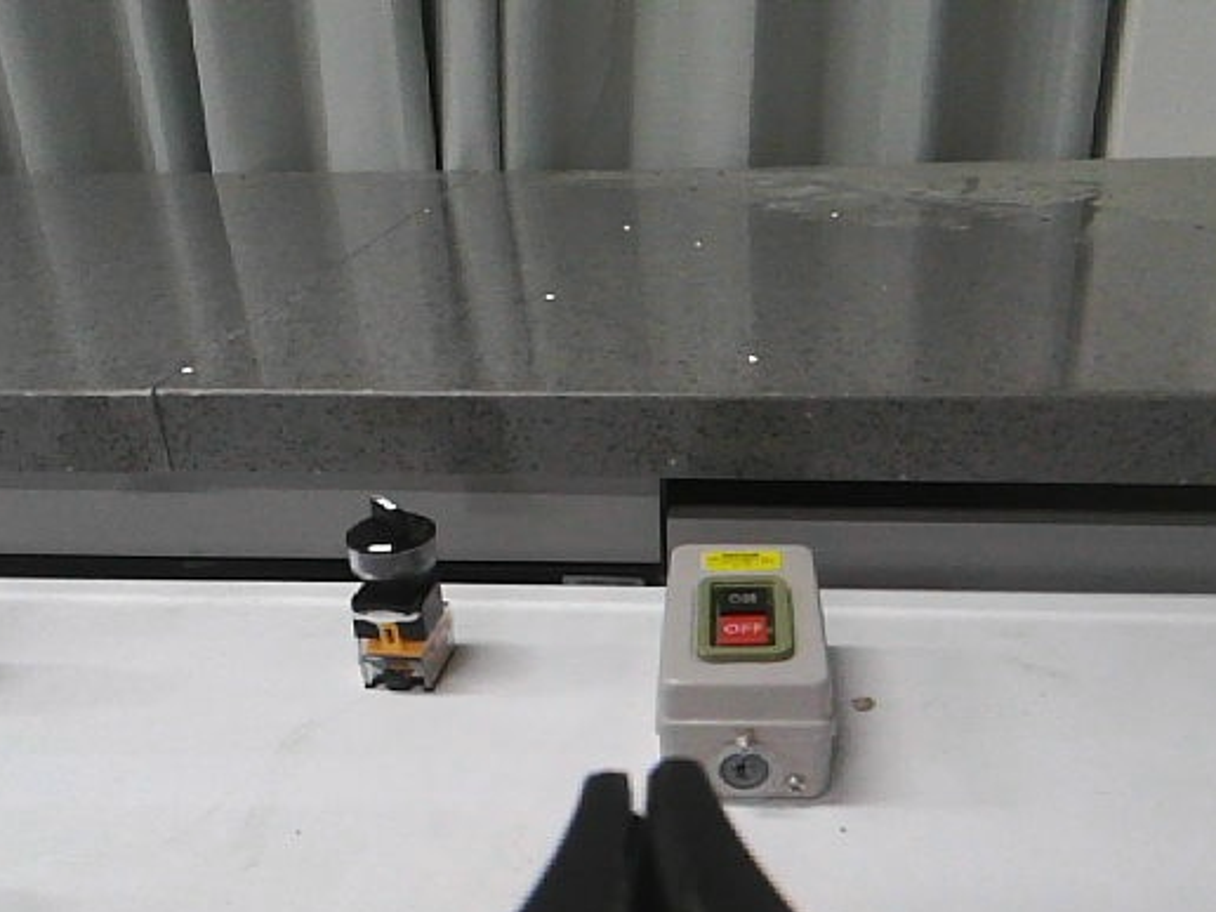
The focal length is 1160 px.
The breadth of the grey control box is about 2.2 inches.
